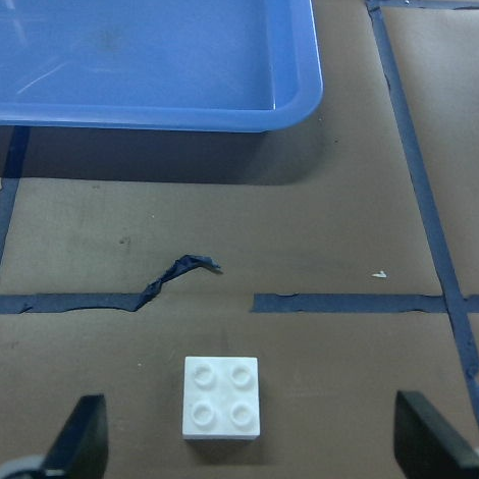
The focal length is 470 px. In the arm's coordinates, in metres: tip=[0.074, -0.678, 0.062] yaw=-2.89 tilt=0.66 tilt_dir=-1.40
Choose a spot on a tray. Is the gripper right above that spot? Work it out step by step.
Tray: at (192, 60)
Going straight down, the gripper lands at: (236, 425)
Error right in the image ≈ -0.021 m
Error up in the image ≈ 0.233 m
Image right, in the arm's axes = (cos(yaw), sin(yaw)) = (cos(-2.89), sin(-2.89)) = (-0.969, -0.249)
Image up, in the arm's axes = (-sin(yaw), cos(yaw)) = (0.249, -0.969)
Move = error right * image right + error up * image up = -0.021 * (-0.969, -0.249) + 0.233 * (0.249, -0.969) = (0.078, -0.221) m
New position = tip + move = (0.074, -0.678) + (0.078, -0.221) = (0.152, -0.899) m
Length of the move = sqrt(0.078^2 + (-0.221)^2) = 0.234 m
Lined up (within 0.02 m)? 0.234 >= 0.02, so no
